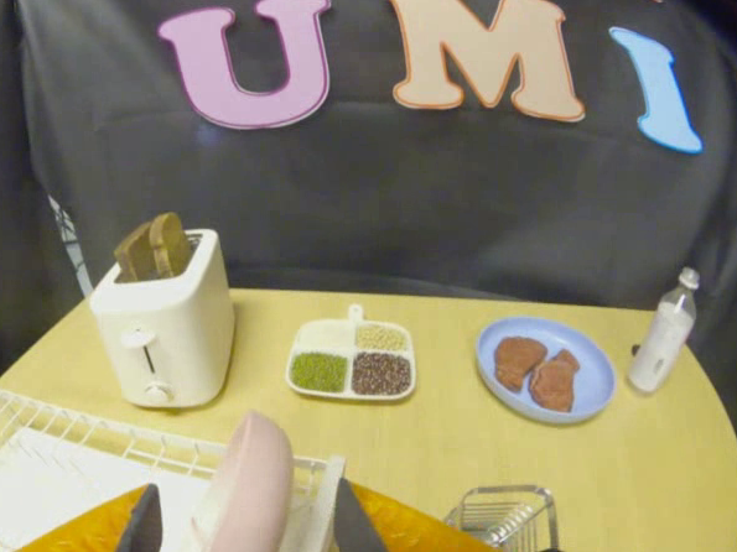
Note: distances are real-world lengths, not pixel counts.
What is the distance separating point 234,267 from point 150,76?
1.638 ft

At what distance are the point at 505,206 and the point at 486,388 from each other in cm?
39.6

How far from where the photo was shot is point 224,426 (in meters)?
0.391

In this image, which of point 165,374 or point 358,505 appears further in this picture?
point 165,374

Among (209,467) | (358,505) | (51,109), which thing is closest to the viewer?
(358,505)

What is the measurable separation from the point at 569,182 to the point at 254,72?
590 mm

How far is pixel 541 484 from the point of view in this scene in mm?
334

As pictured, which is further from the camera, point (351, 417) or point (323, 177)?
point (323, 177)

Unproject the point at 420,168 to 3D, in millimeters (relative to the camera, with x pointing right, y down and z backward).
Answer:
(101, -217, -697)

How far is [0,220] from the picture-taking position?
51.7 centimetres

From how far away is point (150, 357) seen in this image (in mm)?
362

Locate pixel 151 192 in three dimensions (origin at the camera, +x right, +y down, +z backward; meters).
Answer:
(-0.426, -0.213, -0.733)

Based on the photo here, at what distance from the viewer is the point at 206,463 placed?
1.107 ft

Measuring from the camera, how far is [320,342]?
1.728ft

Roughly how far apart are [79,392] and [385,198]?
2.022ft

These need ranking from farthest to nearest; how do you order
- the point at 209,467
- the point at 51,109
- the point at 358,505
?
the point at 51,109, the point at 209,467, the point at 358,505

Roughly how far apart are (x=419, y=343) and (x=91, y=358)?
0.482 metres

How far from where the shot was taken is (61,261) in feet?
2.201

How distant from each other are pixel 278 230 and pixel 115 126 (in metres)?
0.416

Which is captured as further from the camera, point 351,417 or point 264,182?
point 264,182

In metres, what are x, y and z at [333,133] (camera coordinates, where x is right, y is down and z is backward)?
(-0.045, -0.290, -0.677)

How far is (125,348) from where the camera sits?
352 millimetres

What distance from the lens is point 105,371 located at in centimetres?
45.7
